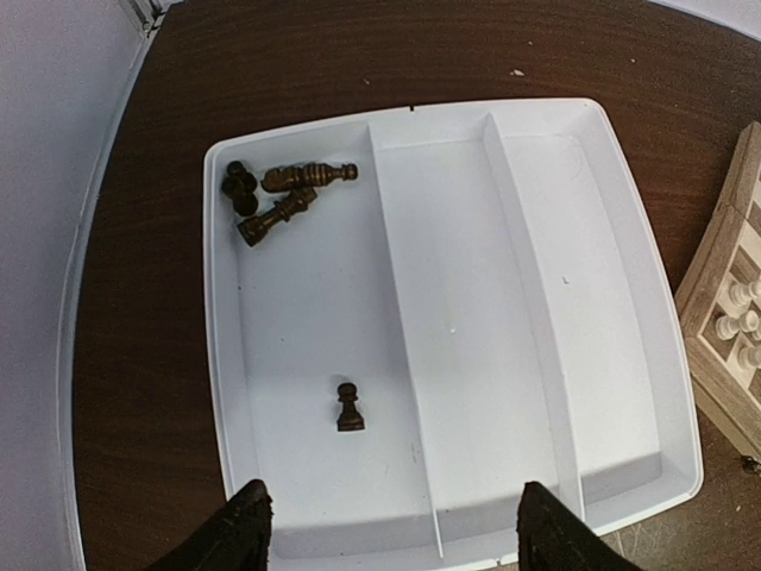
Q: How far forward along the gripper's axis does the board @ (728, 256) sit relative to the gripper's fingertips?
(A) 3.7 in
(B) 2.2 in
(C) 10.0 in
(D) 6.0 in
A: D
Q: From what the wrist cam shows, up or down to be dead-on the board?
(A) down
(B) up
A: B
Q: Say how far the tool tip is from the smooth white plastic tray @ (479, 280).
(A) 6.8 in
(B) 13.5 in
A: A
